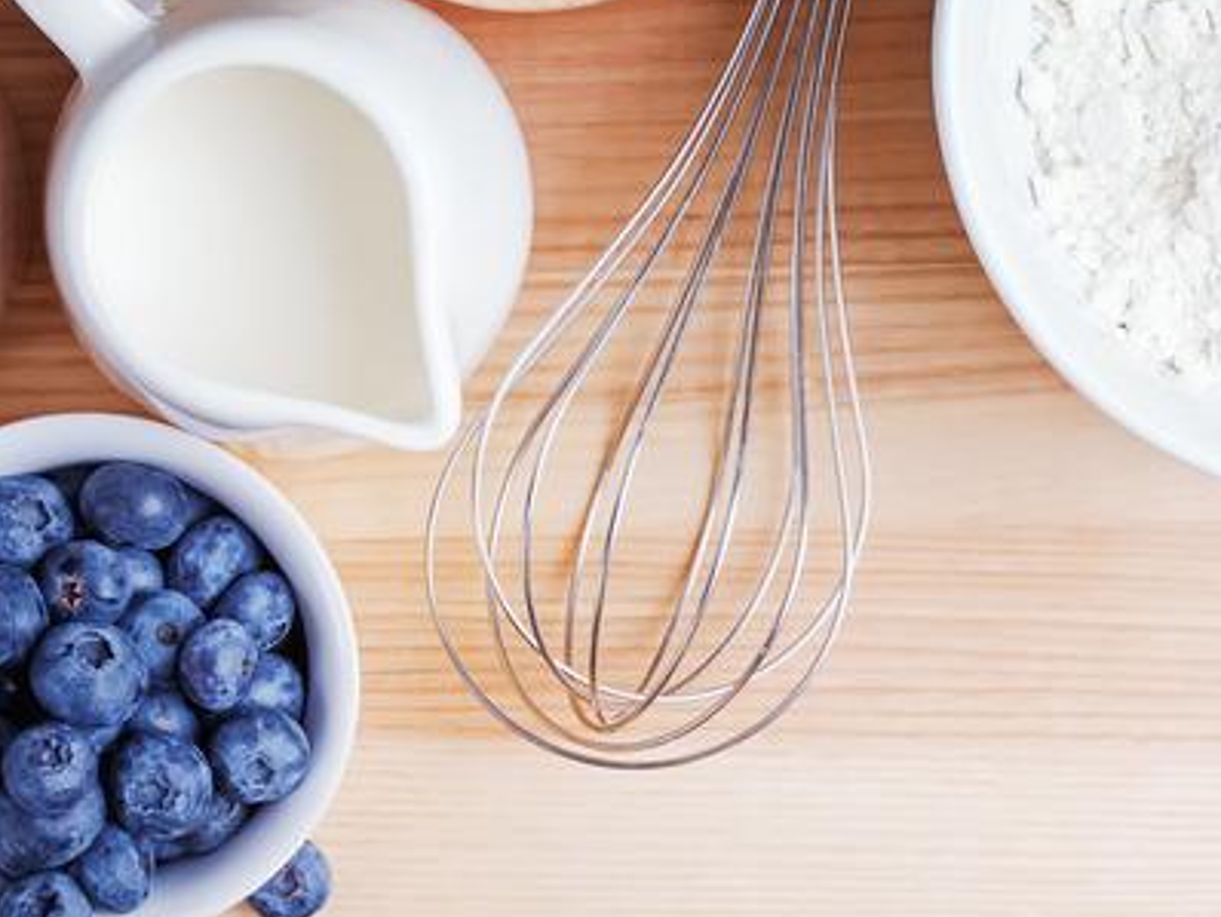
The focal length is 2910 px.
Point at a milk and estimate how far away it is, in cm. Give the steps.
Location: (262, 243)
Opposite edges: (136, 111), (427, 412)
Apparent span = √((427 - 136)² + (412 - 111)²) = 419 px
Actual span ≈ 6.9 cm
Depth = focal length × actual span / apparent span = 2910 × 6.9 / 419 = 47.9 cm
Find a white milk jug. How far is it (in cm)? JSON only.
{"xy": [268, 188], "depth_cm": 48.0}
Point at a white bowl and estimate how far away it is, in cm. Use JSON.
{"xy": [283, 544], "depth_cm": 49.3}
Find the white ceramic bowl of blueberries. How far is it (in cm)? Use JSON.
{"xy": [87, 679], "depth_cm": 47.2}
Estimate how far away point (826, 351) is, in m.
0.53
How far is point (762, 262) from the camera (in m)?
0.51
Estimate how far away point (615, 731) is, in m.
0.53
